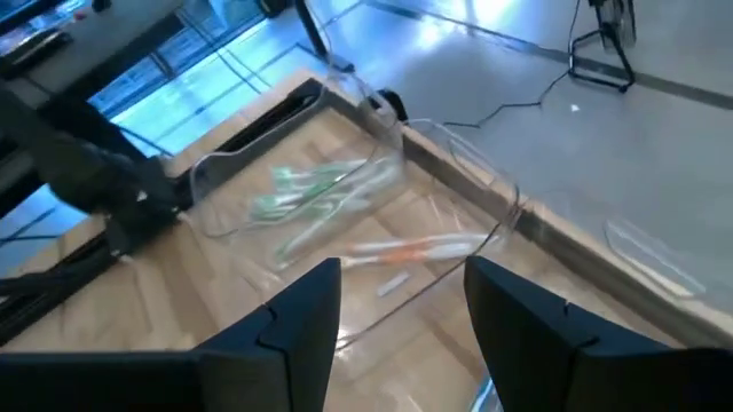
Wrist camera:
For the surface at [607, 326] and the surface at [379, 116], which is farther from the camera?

The surface at [379, 116]

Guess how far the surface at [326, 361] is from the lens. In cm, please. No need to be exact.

Approximately 9 centimetres

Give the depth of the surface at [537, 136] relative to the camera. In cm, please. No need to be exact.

Approximately 160 centimetres

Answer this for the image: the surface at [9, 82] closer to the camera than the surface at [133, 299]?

No

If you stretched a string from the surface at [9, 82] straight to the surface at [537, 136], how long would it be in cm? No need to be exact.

Approximately 176 centimetres

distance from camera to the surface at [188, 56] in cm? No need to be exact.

Approximately 322 centimetres

